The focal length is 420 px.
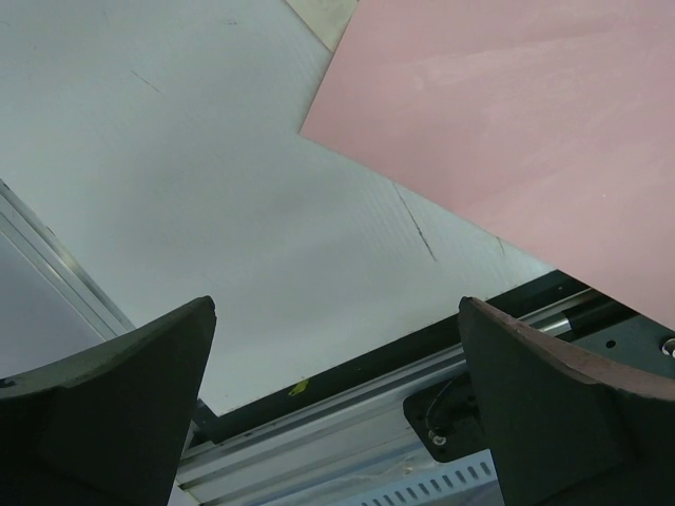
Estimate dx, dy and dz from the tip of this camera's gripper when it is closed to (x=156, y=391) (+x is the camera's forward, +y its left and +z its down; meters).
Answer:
(-0.047, 0.044, 0.016)

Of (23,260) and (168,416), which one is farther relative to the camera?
(23,260)

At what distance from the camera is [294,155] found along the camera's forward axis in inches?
9.19

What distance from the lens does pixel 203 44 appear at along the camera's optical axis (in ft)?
0.69

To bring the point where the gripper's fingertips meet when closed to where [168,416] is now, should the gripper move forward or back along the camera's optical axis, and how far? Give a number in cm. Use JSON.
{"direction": "back", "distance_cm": 4.0}

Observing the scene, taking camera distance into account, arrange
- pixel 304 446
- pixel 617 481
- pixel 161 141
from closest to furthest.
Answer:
pixel 617 481 → pixel 161 141 → pixel 304 446

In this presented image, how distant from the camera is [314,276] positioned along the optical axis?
10.51 inches

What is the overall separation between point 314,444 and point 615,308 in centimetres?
24.1

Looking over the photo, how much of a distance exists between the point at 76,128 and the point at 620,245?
0.33 m

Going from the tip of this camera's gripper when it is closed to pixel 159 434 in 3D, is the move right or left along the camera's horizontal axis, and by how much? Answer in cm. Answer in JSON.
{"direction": "left", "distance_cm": 4.4}

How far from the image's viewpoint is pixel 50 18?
0.21 meters

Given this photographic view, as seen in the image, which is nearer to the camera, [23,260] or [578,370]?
[578,370]

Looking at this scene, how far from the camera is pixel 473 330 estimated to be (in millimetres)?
133

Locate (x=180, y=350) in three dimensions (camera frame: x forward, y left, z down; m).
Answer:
(0.117, 0.046, 0.026)

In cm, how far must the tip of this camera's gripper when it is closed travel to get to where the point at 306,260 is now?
11.6

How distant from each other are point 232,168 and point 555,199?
0.19m

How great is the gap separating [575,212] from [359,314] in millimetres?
146

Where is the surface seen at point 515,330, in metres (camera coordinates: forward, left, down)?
(0.107, -0.045, 0.018)

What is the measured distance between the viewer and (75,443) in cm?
7.1

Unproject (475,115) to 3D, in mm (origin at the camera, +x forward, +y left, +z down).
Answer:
(220, -72, -77)

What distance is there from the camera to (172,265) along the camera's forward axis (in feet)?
0.88

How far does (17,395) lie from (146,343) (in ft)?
0.12

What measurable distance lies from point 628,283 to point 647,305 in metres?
0.02

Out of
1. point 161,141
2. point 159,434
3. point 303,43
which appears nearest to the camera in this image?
point 159,434

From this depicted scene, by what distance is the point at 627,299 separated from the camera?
265 mm

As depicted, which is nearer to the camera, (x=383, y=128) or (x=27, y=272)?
(x=383, y=128)

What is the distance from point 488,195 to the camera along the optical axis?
0.785 ft
